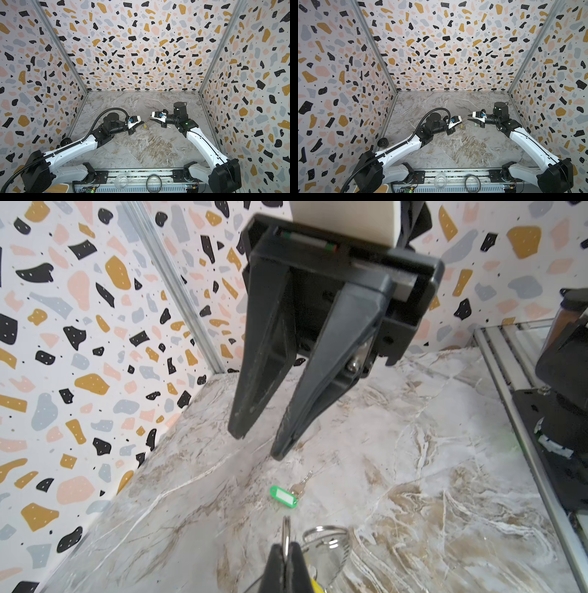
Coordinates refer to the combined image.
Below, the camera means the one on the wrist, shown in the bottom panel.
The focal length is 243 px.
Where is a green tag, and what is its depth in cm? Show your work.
Location: (284, 496)
Edges: (270, 489), (296, 504)
Span in the image = sqrt((296 - 270)^2 + (504 - 489)^2) = 30 px
Real span ≈ 4.8 cm
Distance = focal length * real span / span in the image = 243 * 4.8 / 30 = 38.9 cm
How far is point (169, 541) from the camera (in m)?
0.41
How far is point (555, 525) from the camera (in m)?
0.27
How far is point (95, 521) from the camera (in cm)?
52.0
